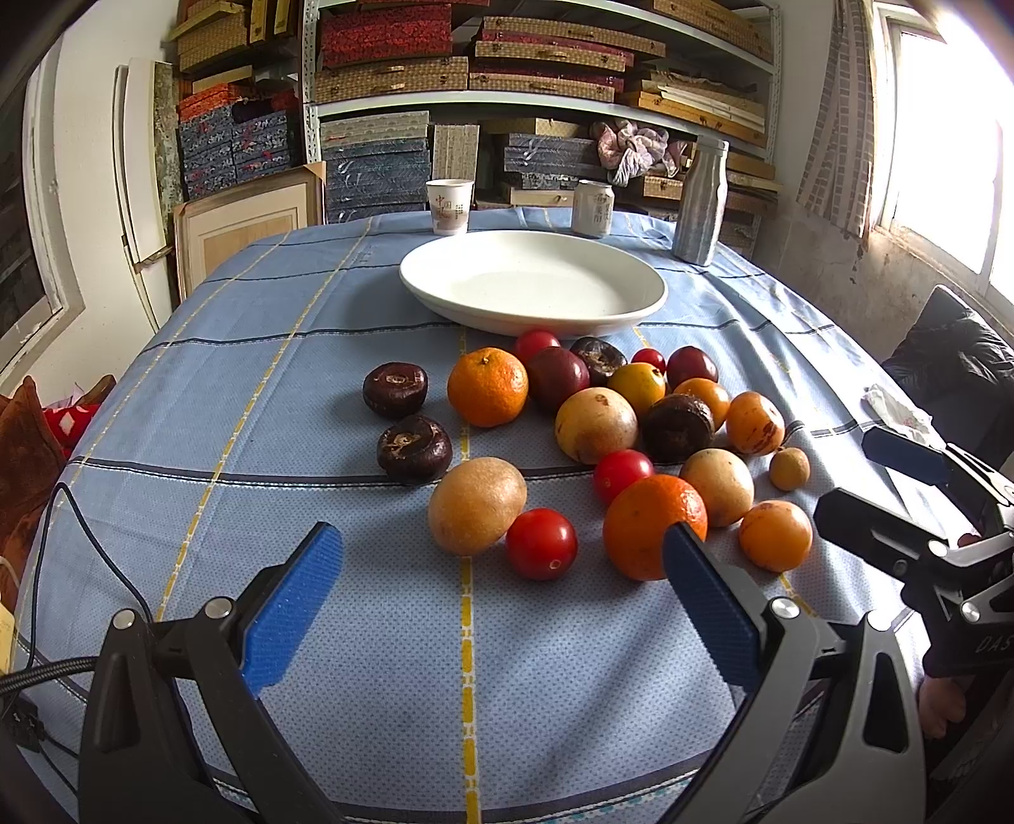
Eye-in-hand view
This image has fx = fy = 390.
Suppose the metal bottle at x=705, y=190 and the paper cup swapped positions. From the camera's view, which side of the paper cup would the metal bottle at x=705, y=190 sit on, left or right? Left.
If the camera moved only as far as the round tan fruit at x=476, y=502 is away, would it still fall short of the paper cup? Yes.
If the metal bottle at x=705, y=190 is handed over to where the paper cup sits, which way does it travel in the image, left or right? Left.
